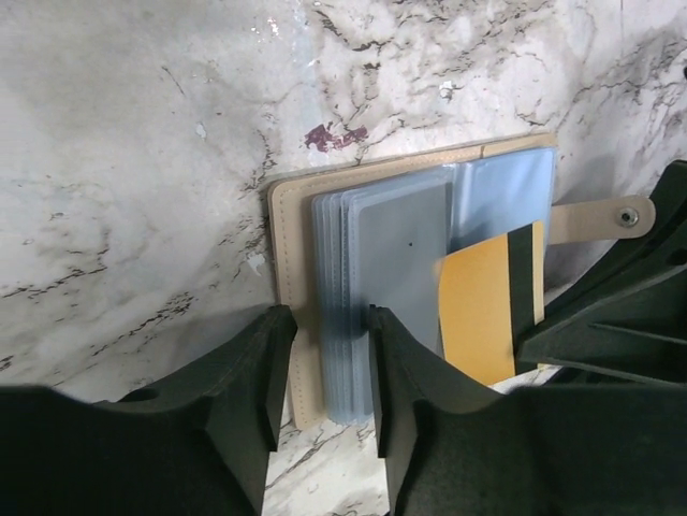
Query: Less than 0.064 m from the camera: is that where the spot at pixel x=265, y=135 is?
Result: no
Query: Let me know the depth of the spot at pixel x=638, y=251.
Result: The camera sees the spot at pixel x=638, y=251 at a depth of 0.202 m.
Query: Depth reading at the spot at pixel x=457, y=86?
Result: The estimated depth of the spot at pixel x=457, y=86 from the camera is 0.170 m.
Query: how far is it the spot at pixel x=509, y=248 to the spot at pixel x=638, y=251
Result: The straight-line distance between the spot at pixel x=509, y=248 and the spot at pixel x=638, y=251 is 0.072 m.
